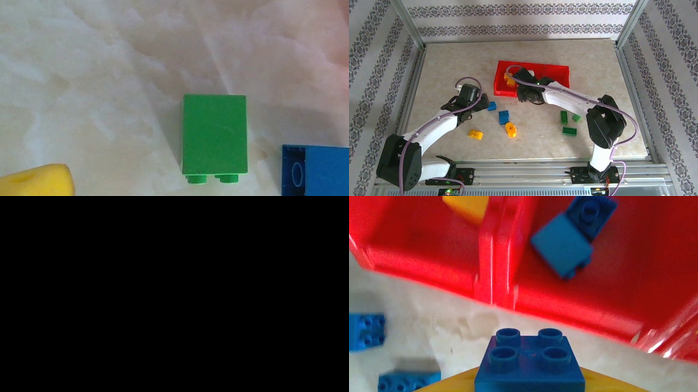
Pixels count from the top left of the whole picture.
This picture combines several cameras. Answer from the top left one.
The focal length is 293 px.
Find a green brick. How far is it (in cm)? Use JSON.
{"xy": [214, 134], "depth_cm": 14.1}
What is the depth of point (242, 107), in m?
0.146
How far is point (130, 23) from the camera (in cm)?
17.9
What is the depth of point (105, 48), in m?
0.173
